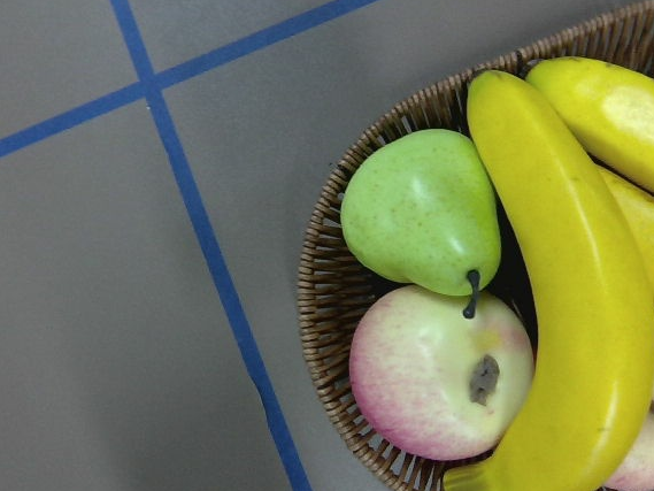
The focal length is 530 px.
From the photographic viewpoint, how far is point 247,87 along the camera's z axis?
30.9 cm

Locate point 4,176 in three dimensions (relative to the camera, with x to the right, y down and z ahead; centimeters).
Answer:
(-19.1, -4.1, 31.4)

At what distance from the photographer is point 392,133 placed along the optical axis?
0.268m

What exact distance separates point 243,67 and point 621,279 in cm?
22.7

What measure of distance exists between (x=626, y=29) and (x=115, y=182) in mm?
287

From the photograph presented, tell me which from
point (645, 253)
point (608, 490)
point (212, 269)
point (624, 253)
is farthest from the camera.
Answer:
point (212, 269)

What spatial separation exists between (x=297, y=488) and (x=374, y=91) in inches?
9.07

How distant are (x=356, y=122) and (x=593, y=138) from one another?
0.127 meters

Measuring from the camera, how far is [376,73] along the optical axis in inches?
12.02

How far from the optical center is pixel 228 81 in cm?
30.9

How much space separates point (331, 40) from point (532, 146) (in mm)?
147

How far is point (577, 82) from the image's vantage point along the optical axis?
0.232 m

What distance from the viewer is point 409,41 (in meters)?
0.305

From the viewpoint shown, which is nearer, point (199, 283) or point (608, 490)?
point (608, 490)

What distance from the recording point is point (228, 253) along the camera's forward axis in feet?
1.005

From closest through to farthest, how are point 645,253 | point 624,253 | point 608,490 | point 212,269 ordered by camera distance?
point 624,253 < point 645,253 < point 608,490 < point 212,269

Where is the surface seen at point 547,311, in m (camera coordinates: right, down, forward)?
(0.084, 0.025, 0.202)

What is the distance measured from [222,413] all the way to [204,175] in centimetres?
13.7

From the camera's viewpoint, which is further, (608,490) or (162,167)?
(162,167)

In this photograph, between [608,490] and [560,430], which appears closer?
[560,430]

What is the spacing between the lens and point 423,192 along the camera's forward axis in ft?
0.736

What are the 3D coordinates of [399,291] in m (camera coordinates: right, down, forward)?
(0.033, 0.021, 0.245)

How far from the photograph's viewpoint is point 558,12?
30.2cm
